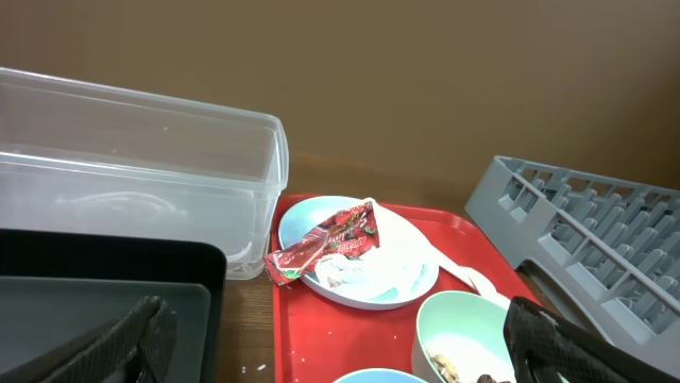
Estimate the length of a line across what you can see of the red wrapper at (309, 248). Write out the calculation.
True size ≈ 12.6 cm
Endpoints: (265, 265), (375, 224)
Apparent size = √((375 - 265)² + (265 - 224)²) = 117 px
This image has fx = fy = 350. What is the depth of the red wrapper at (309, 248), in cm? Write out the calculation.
Depth = focal length · true size / apparent size = 350 · 12.6 / 117 = 37.7 cm
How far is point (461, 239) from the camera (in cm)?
49.0
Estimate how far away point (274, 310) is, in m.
0.299
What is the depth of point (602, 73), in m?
0.642
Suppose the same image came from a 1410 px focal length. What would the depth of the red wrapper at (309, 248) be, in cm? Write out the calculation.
Depth = focal length · true size / apparent size = 1410 · 12.6 / 117 = 151.8 cm
